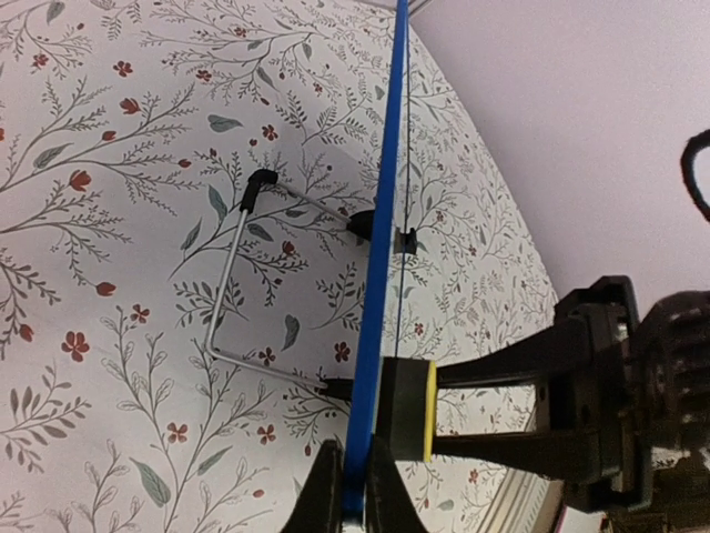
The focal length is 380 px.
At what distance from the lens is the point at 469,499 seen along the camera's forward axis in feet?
1.129

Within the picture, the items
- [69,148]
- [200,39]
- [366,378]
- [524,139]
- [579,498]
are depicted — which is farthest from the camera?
[524,139]

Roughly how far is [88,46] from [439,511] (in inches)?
20.54

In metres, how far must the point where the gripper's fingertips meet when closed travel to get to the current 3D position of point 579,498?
0.113

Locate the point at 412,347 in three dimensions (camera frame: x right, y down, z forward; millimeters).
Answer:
(58, 82, 356)

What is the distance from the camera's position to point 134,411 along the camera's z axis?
18.3 centimetres

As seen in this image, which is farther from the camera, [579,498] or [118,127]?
[118,127]

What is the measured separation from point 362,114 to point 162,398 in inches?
14.30

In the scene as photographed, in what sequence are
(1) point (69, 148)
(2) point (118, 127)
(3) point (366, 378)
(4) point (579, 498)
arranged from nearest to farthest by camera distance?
1. (3) point (366, 378)
2. (4) point (579, 498)
3. (1) point (69, 148)
4. (2) point (118, 127)

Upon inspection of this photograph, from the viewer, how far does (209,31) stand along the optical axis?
12.03 inches

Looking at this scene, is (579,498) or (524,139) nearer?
(579,498)

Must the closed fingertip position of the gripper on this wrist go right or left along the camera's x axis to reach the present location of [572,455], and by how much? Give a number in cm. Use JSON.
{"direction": "right", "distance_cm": 8.2}

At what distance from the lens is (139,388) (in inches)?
7.47

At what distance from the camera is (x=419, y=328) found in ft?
1.224

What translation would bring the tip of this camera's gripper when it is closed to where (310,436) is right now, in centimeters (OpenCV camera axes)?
(-3.1, 7.5, 16.0)

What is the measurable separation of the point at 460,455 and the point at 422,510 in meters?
0.226

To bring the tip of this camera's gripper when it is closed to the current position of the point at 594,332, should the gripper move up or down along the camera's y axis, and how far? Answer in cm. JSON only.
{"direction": "up", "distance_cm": 2.4}

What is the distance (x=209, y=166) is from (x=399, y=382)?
219 mm

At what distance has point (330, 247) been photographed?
0.326 meters

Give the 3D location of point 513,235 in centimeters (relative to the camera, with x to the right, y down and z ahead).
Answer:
(28.1, -4.5, 61.8)

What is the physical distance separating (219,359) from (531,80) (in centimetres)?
71.3

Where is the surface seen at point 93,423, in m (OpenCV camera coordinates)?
(-0.144, 0.090, 0.164)

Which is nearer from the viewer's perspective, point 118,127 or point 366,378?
point 366,378

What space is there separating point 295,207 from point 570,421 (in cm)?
25.5

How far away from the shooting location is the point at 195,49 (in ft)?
0.951

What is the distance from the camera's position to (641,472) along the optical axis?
102 millimetres

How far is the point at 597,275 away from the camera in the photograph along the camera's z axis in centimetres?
67.5
